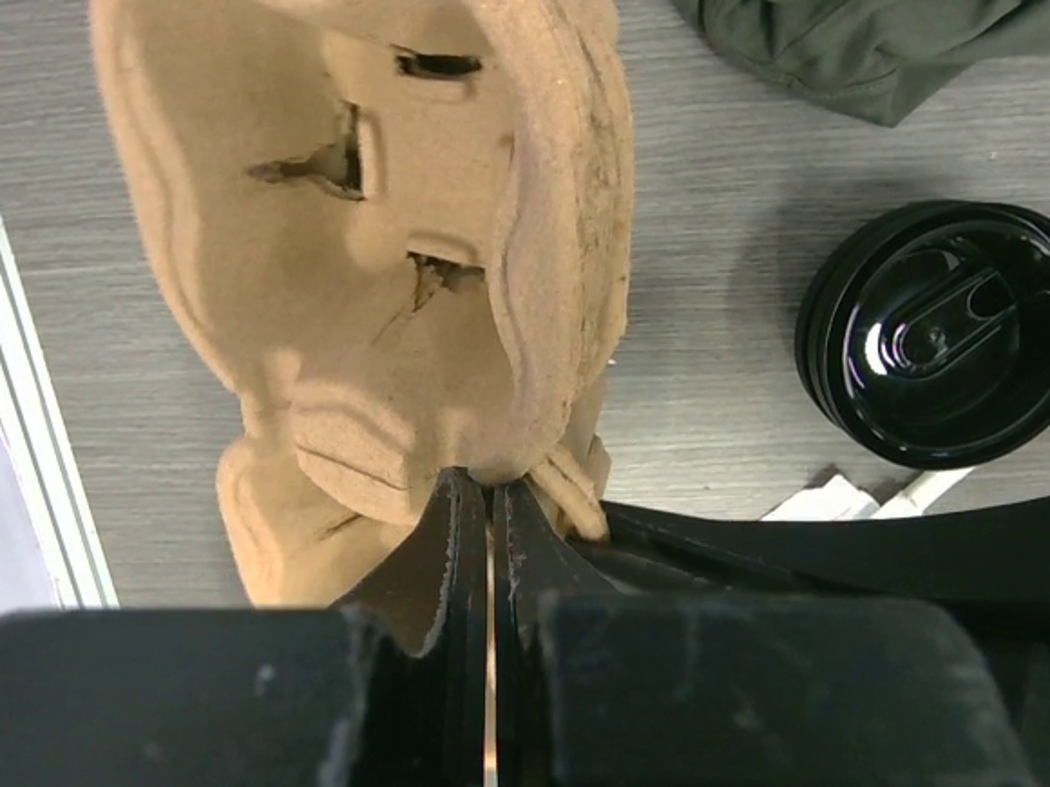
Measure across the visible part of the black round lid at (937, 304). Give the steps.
Real size ≈ 9.2 cm
Opposite edges: (937, 201), (937, 471)
Apparent size = 471 - 201 = 270 px
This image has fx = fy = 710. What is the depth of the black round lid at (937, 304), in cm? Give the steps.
Depth = focal length · real size / apparent size = 710 · 9.2 / 270 = 24.2 cm
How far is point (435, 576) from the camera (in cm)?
8.9
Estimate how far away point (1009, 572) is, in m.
0.12
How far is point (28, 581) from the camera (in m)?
0.39
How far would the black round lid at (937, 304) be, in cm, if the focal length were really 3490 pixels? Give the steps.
Depth = focal length · real size / apparent size = 3490 · 9.2 / 270 = 118.9 cm
